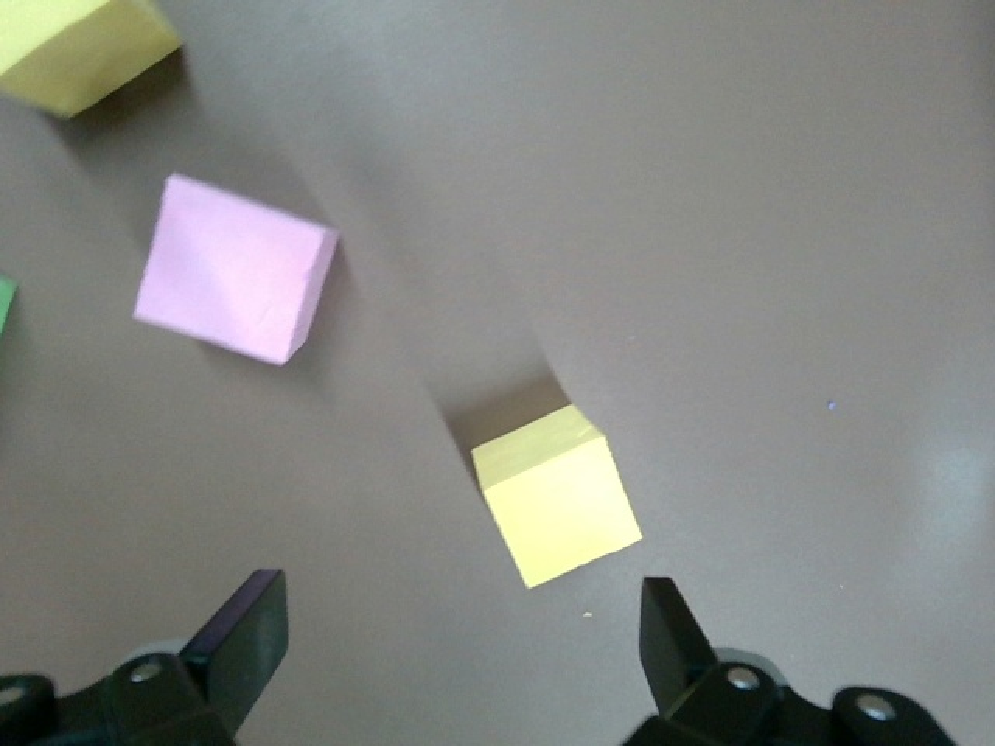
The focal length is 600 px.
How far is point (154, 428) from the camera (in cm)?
31.4
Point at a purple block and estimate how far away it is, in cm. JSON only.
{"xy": [237, 268], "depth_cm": 24.7}
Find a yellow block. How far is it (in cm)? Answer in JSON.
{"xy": [548, 474], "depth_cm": 28.5}
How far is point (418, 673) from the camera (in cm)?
36.8
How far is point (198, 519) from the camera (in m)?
0.328
